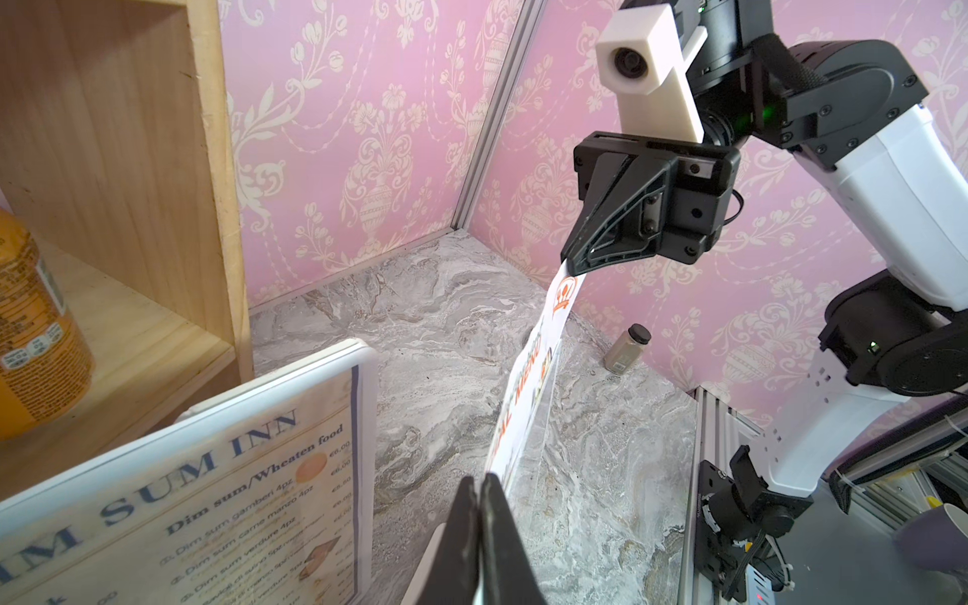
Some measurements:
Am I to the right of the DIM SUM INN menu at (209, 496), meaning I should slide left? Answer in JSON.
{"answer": true}
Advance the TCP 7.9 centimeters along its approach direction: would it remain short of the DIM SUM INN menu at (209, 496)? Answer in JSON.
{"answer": false}
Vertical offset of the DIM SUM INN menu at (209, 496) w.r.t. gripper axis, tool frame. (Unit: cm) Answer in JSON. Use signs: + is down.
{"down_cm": 6.1}
